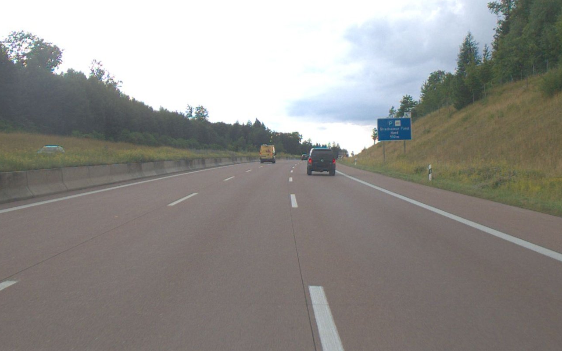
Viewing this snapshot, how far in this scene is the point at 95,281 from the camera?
27.0ft

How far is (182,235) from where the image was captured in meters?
12.8

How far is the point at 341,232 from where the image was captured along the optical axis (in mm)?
13607

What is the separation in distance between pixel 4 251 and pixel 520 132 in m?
42.6

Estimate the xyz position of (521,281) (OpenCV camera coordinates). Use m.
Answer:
(2.89, 1.22, 8.57)

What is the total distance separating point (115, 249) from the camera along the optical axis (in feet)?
35.7

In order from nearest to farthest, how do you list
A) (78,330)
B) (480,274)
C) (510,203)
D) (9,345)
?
(9,345) → (78,330) → (480,274) → (510,203)

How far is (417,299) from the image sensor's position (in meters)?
7.48

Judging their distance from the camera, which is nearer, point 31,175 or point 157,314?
point 157,314

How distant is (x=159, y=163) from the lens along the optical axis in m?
44.9

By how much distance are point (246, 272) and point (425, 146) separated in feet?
230

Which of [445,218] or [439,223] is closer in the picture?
[439,223]

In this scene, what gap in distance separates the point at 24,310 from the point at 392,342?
346 cm

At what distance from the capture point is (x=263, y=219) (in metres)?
15.9

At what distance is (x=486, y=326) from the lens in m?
6.35

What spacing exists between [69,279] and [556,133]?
36.7 m

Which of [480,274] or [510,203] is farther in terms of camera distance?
[510,203]

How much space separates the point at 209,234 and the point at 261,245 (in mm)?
1794

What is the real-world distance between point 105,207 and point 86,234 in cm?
620

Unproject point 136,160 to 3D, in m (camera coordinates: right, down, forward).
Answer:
(-7.90, -0.80, 38.66)

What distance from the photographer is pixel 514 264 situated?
986 cm

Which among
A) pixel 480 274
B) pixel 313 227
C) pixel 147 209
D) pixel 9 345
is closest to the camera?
pixel 9 345

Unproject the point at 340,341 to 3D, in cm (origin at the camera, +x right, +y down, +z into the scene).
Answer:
(48, 128, 580)
